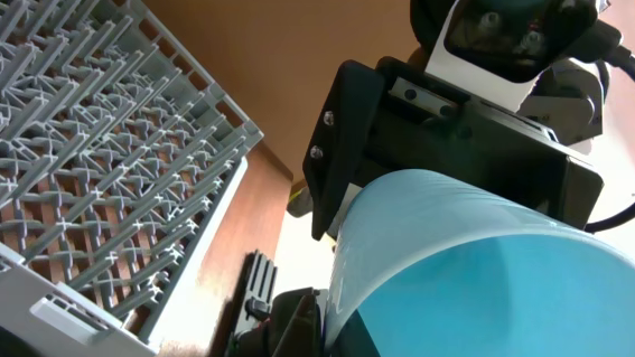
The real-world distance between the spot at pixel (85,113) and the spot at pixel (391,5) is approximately 549 mm.
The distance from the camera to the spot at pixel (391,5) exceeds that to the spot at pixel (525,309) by 567 mm.
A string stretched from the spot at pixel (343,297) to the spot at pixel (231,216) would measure 640 mm.
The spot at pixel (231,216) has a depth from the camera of 694 mm.
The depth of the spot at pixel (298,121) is 881 mm.
